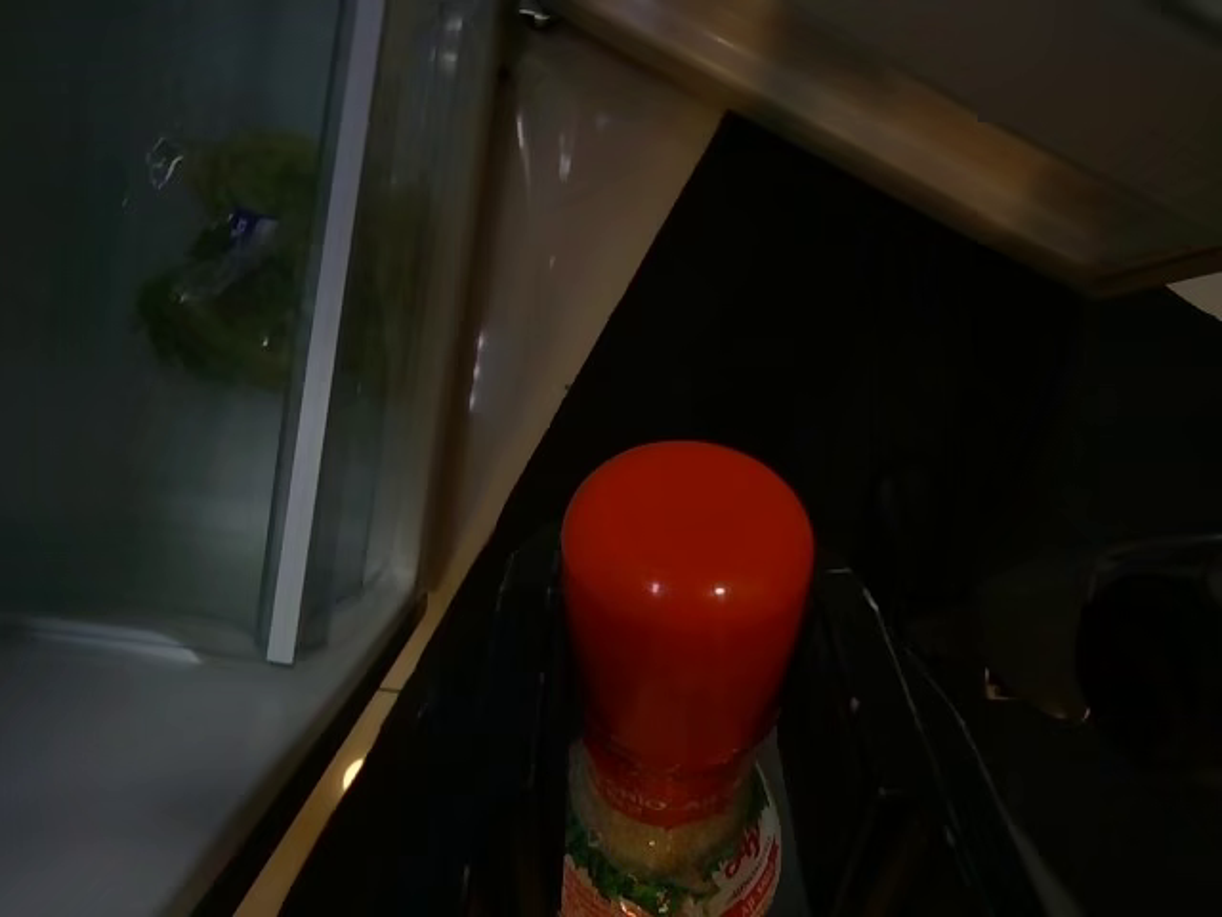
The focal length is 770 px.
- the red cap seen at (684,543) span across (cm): 2.3
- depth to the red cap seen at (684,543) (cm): 7.2
